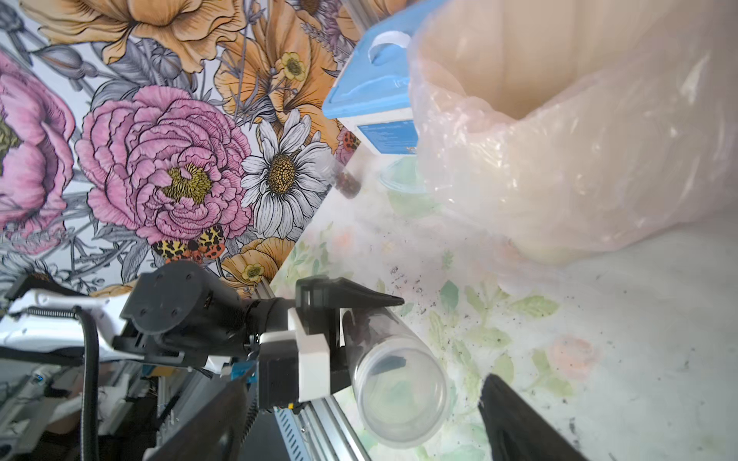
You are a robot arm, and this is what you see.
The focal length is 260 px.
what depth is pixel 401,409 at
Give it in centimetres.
around 14.7 cm

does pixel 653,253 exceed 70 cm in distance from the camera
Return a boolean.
false

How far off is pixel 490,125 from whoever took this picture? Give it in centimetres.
around 17.1 cm

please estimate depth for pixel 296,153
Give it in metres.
around 0.714 m

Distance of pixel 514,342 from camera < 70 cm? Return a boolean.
true

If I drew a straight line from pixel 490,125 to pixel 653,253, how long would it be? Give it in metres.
around 0.291 m

